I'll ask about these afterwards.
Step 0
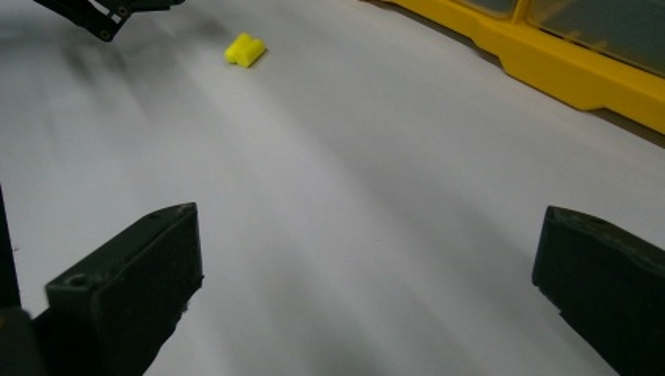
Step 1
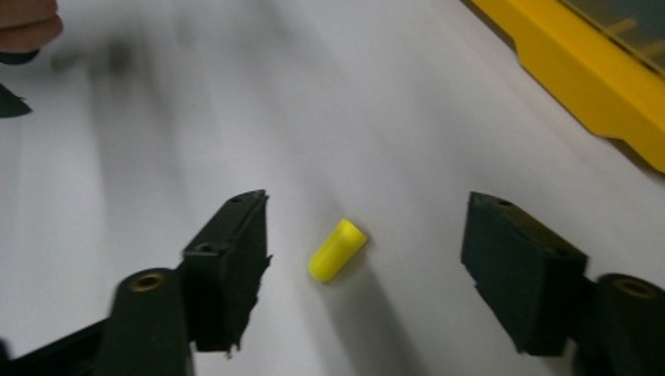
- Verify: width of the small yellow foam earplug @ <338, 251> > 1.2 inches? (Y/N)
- N
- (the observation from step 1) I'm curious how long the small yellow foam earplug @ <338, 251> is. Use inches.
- 1.0 inches
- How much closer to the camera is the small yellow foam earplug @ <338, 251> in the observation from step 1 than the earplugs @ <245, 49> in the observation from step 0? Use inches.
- 4.6 inches
